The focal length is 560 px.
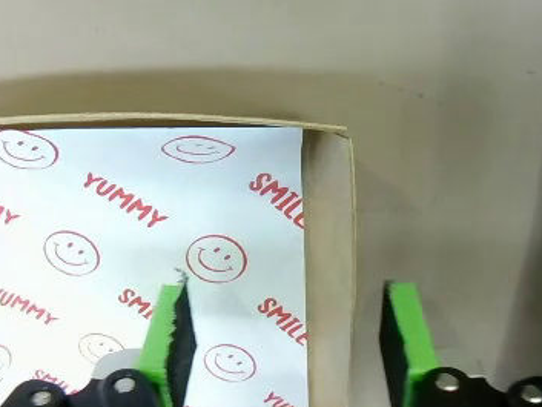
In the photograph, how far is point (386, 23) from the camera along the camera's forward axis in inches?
5.11

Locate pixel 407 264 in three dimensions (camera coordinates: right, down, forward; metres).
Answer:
(0.041, 0.019, 0.163)

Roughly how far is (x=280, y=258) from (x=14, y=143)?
0.268 ft

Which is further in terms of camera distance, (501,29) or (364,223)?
(364,223)

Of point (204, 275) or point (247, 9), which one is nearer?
point (247, 9)

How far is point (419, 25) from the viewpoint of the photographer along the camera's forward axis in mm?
129

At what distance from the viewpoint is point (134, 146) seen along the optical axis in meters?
0.135

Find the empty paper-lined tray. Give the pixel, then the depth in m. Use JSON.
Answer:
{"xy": [332, 287], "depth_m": 0.160}

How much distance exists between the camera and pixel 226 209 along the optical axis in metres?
0.156

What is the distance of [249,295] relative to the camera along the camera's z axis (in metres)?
0.172

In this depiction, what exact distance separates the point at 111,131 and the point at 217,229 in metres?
0.046

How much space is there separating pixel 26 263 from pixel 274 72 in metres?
0.096

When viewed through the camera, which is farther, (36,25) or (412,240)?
(412,240)

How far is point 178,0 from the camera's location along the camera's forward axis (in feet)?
0.429

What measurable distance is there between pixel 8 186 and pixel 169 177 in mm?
45

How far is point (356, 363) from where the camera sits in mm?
183

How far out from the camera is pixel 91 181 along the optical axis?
0.480ft

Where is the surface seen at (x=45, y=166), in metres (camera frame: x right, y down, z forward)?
(-0.059, -0.009, 0.137)
